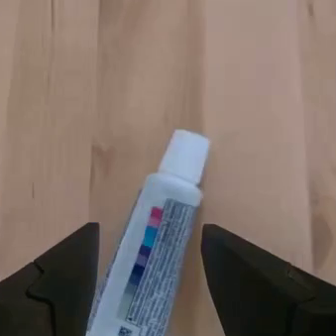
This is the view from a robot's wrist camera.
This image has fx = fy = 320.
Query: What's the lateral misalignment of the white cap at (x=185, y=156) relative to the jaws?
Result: right: 1.2 centimetres
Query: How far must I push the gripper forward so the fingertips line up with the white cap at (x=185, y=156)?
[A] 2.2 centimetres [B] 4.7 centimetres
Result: A
